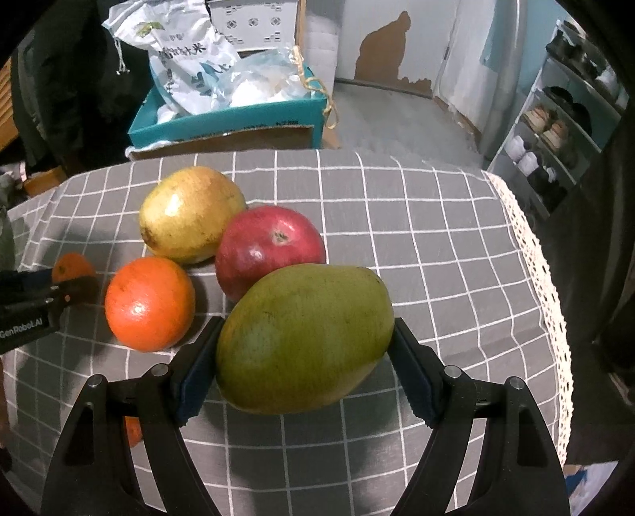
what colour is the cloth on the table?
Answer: grey with white grid lines
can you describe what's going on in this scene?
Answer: a black gripper is reaching over a round table covered with a checked cloth, with several pieces of fruit on it. behind the table there's a box holding plastic bags, and a rack of shoes stands off to the right.
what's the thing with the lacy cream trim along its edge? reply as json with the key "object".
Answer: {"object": "tablecloth"}
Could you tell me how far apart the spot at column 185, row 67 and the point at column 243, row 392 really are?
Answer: 49.2 cm
